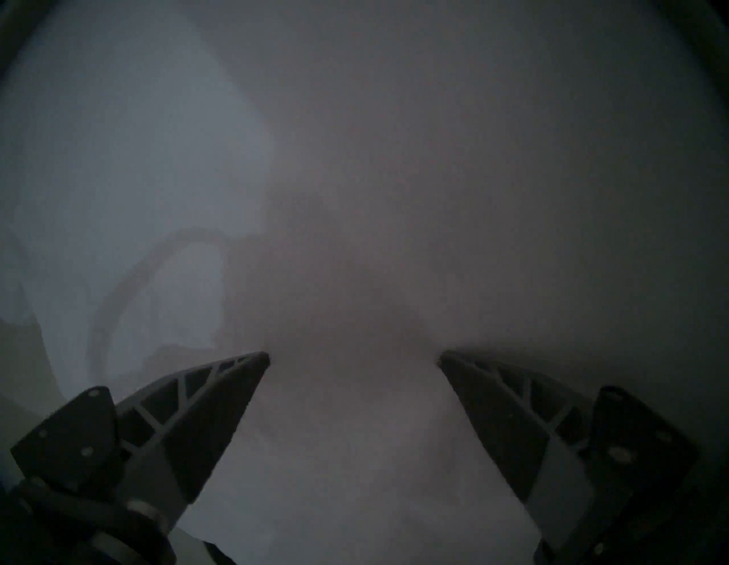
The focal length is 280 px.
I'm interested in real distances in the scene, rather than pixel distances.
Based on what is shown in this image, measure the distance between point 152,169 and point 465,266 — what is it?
0.217 m

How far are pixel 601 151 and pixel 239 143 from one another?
190 millimetres

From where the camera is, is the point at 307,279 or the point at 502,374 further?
the point at 307,279

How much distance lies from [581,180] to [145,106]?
285 millimetres

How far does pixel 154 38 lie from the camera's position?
170 millimetres

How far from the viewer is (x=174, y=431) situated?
0.061m

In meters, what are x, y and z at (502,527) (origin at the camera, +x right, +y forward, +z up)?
(0.091, 0.143, -0.157)

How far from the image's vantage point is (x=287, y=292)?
0.513 ft

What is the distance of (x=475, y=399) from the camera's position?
0.093 m

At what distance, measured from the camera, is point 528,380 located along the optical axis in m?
0.078

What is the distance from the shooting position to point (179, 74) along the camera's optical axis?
0.537 ft

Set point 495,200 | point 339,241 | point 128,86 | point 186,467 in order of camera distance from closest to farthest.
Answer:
1. point 186,467
2. point 495,200
3. point 339,241
4. point 128,86

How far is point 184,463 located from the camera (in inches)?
2.47

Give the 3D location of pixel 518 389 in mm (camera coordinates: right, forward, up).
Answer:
(49, 80, -34)

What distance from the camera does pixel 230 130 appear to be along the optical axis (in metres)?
0.156

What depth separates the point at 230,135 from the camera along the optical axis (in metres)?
0.156

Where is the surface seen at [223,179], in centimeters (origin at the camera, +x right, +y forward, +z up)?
(-8.3, 16.0, 6.1)

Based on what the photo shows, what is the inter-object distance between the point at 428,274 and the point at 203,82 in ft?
0.615

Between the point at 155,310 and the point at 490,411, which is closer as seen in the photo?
the point at 490,411

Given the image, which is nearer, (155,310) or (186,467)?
(186,467)

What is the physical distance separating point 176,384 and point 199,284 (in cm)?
11.4

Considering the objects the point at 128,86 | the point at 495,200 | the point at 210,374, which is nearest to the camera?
the point at 210,374

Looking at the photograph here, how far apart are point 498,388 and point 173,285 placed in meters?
0.202
